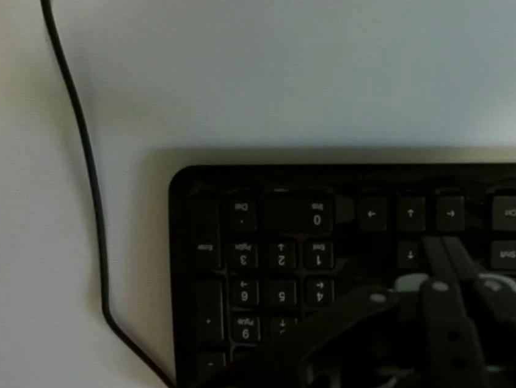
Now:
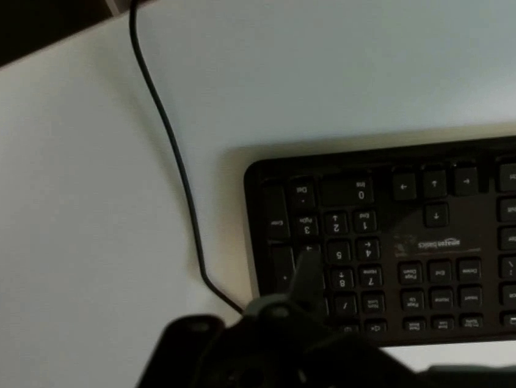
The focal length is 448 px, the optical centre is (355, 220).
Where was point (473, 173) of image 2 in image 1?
[459, 204]
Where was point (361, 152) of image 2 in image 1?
[321, 166]
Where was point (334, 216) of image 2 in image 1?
[280, 245]
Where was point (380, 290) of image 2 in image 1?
hidden
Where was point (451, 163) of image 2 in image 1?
[433, 190]
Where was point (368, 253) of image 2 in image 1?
[320, 297]
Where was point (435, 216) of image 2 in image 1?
[408, 256]
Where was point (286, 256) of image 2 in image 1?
[214, 292]
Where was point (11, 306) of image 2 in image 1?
out of view
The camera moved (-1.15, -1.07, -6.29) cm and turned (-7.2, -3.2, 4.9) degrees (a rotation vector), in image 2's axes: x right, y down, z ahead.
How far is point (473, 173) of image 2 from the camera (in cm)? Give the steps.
Match in image 1: (459, 204)
Lens distortion: small
With the camera's turn undone = (459, 204) rotated by (7.2, 3.2, -4.9) degrees = (483, 136)
Shift in y = 136 − 173 = -37 px
Pixels from centre = 136 − 220 = -84 px
Depth = (focal length × move down − pixels from centre × move ahead) ÷ shift = (448 × (-1.07) − (-84) × (-6.29)) ÷ (-37) = (-479.36 − 528.36) ÷ (-37) = -1007.72 ÷ (-37) = 27.2 cm
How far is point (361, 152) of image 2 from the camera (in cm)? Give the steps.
Match in image 1: (321, 166)
Lens distortion: small
With the camera's turn undone = (321, 166) rotated by (7.2, 3.2, -4.9) degrees = (339, 110)
Shift in y = 110 − 152 = -42 px
Pixels from centre = 110 − 220 = -110 px
Depth = (focal length × move down − pixels from centre × move ahead) ÷ shift = (448 × (-1.07) − (-110) × (-6.29)) ÷ (-42) = (-479.36 − 691.9) ÷ (-42) = -1171.26 ÷ (-42) = 27.9 cm
